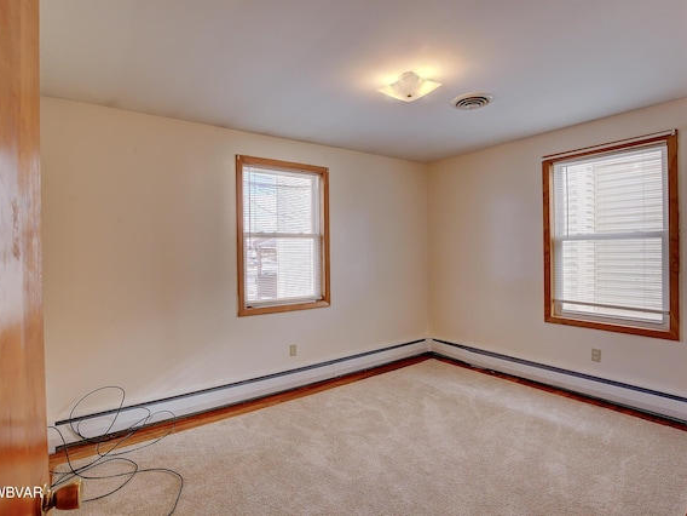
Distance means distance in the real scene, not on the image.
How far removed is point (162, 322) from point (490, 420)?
2.72m

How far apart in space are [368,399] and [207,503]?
1662 mm

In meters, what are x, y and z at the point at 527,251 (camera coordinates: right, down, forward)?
(1.90, -0.07, 3.79)

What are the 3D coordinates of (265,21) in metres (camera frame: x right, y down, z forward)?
(-0.38, -1.16, 1.75)

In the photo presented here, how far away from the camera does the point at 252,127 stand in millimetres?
3227

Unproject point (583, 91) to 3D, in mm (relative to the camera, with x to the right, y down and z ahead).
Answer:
(1715, -1191, 2650)

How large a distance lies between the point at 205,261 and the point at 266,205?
31.9 inches

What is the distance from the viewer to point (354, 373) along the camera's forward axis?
4003 millimetres

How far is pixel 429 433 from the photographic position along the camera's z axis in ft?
8.70

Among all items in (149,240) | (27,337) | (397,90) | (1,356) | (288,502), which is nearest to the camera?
(1,356)

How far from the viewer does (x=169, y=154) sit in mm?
2933

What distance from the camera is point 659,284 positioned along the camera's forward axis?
298 cm

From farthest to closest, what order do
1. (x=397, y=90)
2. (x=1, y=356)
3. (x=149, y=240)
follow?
(x=149, y=240) > (x=397, y=90) > (x=1, y=356)

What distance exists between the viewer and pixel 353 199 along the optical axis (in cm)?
411

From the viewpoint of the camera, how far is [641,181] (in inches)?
121

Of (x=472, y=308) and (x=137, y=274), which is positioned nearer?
(x=137, y=274)

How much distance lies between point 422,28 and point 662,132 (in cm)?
234

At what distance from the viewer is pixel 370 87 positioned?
2496mm

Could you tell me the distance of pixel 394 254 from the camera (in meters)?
4.51

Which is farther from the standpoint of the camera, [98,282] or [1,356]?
[98,282]

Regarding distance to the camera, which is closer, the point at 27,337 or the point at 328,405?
the point at 27,337

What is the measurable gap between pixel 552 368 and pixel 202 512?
3235 millimetres

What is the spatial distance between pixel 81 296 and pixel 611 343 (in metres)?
4.30
